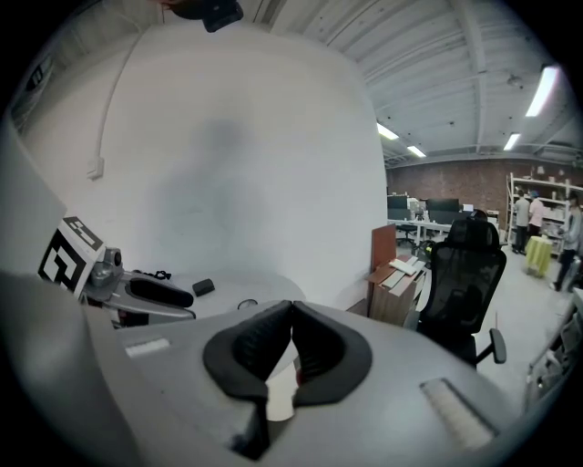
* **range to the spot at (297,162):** 72 cm
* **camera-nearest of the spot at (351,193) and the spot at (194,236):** the spot at (194,236)
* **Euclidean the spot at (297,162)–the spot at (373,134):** 96 cm
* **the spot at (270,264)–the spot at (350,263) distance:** 66 cm
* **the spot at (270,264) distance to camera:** 73 cm
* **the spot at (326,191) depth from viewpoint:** 83 cm
